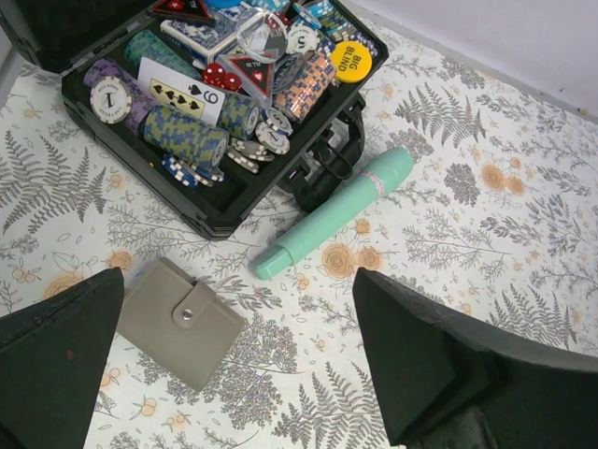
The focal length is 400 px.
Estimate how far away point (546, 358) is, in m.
0.067
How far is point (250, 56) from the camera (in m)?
0.408
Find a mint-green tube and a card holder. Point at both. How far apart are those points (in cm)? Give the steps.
Mint-green tube: pixel (386, 172), depth ≈ 45.2 cm
Card holder: pixel (177, 323), depth ≈ 35.5 cm
Gap in the image plane ≈ 26.3 cm
Depth gap = 45.2 - 35.5 = 9.7 cm
Total distance = √(gap in the image plane² + depth gap²) = √(26.3² + 9.7²) = 28.0 cm
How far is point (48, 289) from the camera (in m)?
0.356
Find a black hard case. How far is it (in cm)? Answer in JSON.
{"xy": [64, 33], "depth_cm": 34.6}
